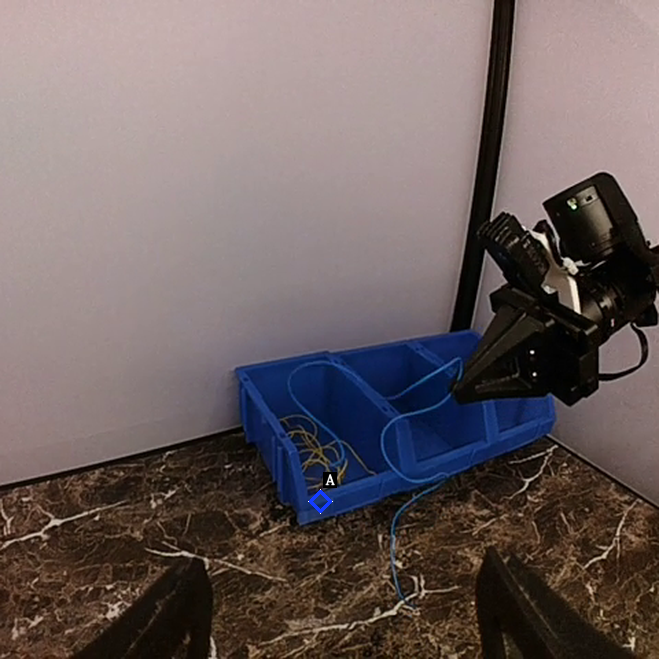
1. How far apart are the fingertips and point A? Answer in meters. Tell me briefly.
0.449 m.
